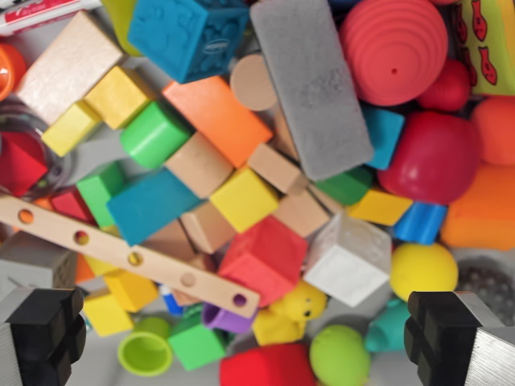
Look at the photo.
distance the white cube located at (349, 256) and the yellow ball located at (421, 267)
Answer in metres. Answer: 0.074 m
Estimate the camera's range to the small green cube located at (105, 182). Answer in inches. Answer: 13.7 in
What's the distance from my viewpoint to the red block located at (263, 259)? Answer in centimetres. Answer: 34.4 cm
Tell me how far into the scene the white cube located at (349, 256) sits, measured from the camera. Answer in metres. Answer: 0.343 m
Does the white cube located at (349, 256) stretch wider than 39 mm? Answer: yes
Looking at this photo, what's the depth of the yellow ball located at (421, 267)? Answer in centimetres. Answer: 36.7 cm
